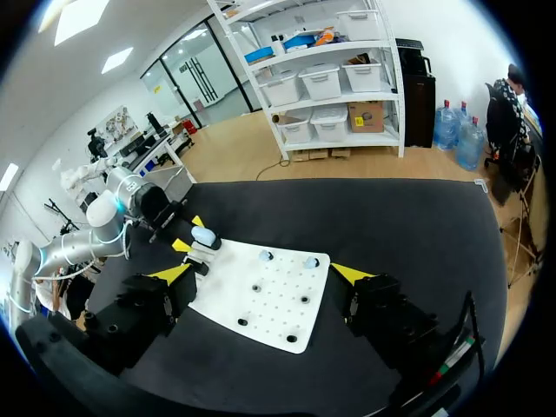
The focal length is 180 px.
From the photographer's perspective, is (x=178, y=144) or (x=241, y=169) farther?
(x=178, y=144)

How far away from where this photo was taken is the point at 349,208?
0.317 m

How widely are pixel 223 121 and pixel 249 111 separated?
0.688 metres

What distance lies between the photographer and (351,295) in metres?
0.071

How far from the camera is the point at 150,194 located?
0.320 meters

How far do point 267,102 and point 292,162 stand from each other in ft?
2.136

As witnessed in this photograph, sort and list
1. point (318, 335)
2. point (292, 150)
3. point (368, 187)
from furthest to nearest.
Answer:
1. point (292, 150)
2. point (368, 187)
3. point (318, 335)

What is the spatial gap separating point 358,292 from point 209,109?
4580 millimetres

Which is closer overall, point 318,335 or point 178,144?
point 318,335

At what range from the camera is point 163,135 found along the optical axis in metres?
3.179

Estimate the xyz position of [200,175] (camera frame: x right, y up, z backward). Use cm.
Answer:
(-93.5, 38.8, -243.8)

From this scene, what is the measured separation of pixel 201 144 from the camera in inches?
130.41

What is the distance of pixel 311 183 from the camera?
1.307ft

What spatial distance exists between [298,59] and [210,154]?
6.409 feet

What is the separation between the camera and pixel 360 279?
0.072 metres

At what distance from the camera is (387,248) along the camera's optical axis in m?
0.238

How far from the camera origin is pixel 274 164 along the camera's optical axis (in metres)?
1.907

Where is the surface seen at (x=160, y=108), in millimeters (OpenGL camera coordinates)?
(-3008, 2668, -4037)

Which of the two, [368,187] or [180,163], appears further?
[180,163]

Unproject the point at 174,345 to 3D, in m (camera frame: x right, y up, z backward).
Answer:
(-0.179, -0.275, -0.239)

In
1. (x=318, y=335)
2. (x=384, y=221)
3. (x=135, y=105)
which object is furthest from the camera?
(x=135, y=105)

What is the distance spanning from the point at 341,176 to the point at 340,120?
468 millimetres

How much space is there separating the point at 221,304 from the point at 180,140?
392.2 centimetres
